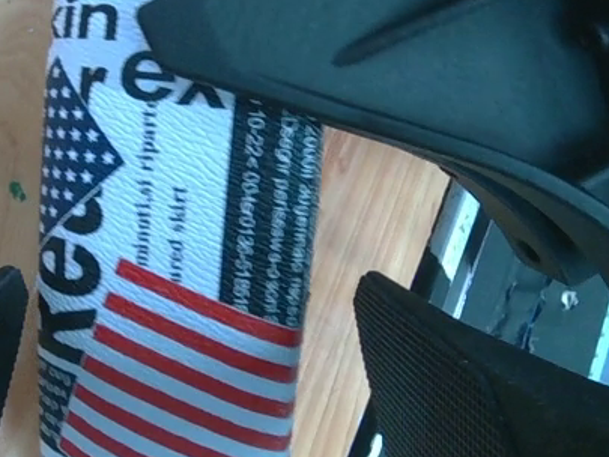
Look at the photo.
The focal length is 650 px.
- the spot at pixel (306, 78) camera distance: 114 millimeters
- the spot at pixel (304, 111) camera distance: 116 millimeters
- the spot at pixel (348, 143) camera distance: 246 millimeters
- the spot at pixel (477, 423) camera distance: 91 millimeters
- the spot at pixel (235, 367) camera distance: 133 millimeters
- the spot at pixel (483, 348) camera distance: 103 millimeters
